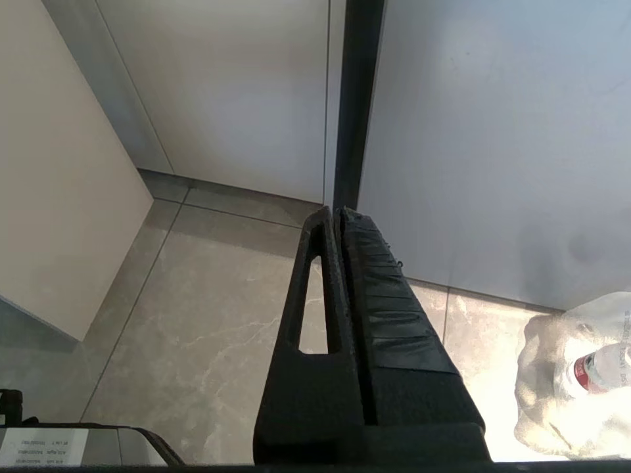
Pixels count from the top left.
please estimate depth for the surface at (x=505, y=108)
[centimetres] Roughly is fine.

roughly 39 centimetres

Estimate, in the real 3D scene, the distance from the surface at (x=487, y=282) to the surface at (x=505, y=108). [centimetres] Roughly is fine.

roughly 35 centimetres

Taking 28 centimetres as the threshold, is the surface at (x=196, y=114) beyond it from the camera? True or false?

true

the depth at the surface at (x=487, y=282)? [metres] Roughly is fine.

roughly 0.67 metres

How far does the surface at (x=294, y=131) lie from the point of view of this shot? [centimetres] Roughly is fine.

roughly 60 centimetres

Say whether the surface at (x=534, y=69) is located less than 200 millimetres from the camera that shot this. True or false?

false

